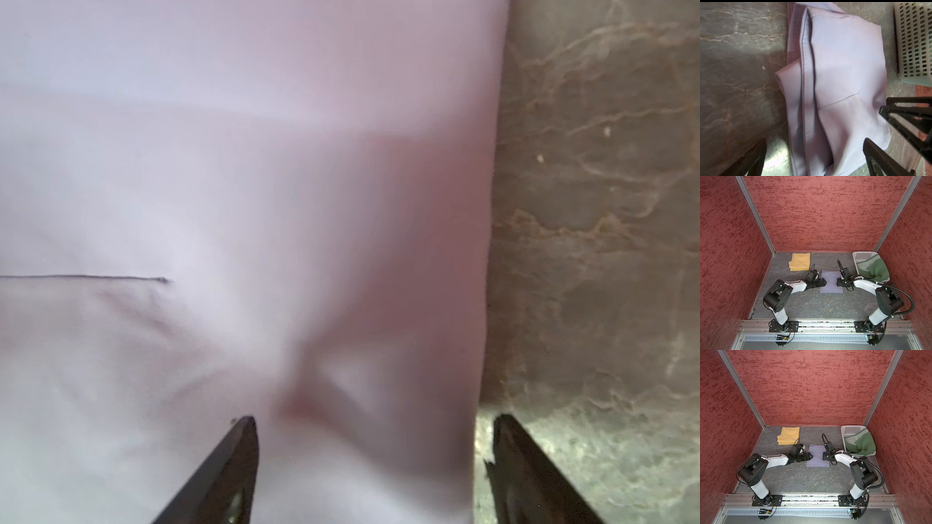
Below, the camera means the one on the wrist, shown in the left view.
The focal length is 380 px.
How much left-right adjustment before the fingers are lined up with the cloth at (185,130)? Left: 45 mm
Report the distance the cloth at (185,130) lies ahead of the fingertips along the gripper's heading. Around 36 mm
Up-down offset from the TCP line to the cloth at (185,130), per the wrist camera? Up: 64 mm
